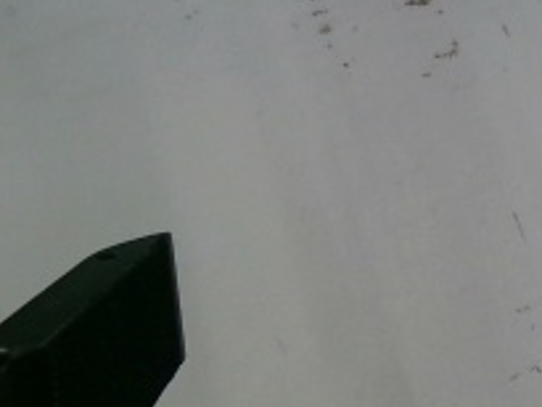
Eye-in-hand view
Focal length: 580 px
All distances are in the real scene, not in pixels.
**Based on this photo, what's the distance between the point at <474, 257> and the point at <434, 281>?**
2.3 cm

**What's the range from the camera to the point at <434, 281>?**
25.8 cm

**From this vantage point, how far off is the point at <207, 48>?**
30.1 cm

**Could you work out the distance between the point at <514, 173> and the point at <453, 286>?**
6.6 cm

